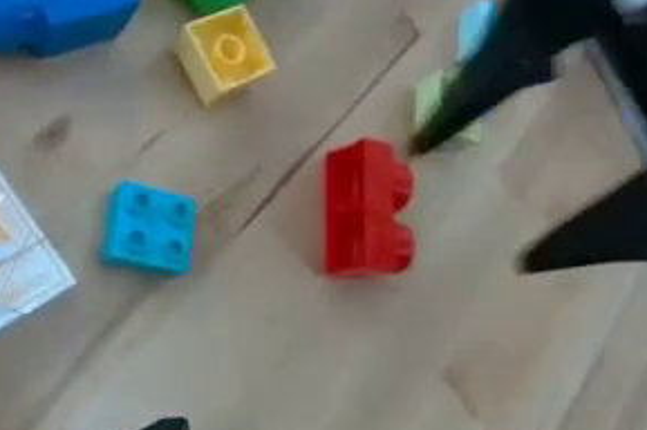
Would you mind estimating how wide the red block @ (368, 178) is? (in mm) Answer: That'd be about 37 millimeters.
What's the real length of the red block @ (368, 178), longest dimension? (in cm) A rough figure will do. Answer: It comes to about 7 centimeters.
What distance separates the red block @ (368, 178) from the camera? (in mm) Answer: Close to 343 millimeters.
